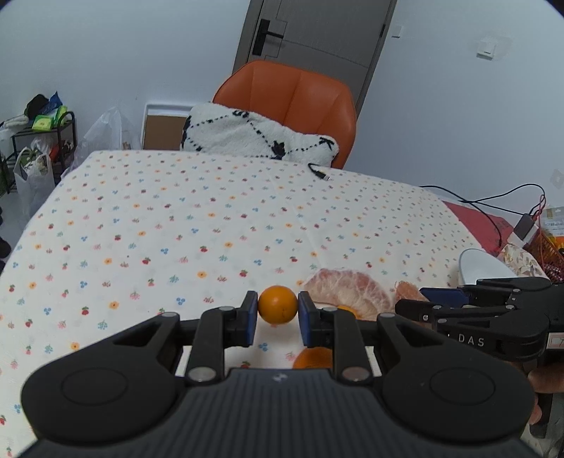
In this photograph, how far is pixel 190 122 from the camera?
2.323ft

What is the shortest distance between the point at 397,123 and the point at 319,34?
711mm

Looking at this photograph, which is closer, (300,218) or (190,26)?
(300,218)

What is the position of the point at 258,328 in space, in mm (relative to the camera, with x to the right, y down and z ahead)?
(-16, 71, 193)

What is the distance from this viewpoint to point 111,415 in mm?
38

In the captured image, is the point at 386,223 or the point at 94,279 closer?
the point at 94,279

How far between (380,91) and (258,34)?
2.686ft

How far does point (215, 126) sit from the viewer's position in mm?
699

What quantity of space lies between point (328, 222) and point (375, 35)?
1.673 meters

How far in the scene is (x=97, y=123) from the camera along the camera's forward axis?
1037mm

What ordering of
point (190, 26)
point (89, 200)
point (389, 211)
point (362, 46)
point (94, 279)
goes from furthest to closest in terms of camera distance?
point (362, 46) > point (190, 26) > point (389, 211) > point (89, 200) > point (94, 279)

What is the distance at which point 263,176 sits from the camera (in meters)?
0.385

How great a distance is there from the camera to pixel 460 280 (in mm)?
247

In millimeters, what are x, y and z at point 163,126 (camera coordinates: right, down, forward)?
(-664, -625, 1306)

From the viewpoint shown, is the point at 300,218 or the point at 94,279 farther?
the point at 300,218

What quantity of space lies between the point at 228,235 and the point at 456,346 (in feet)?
0.766

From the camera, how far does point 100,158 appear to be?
32.4cm

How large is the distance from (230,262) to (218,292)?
37 millimetres

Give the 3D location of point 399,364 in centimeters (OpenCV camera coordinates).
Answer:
(3.3, 3.5, 6.0)

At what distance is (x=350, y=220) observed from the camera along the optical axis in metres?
0.351

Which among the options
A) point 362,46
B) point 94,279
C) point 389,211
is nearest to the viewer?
point 94,279

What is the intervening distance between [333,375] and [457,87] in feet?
4.350

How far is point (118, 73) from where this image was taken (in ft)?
3.589
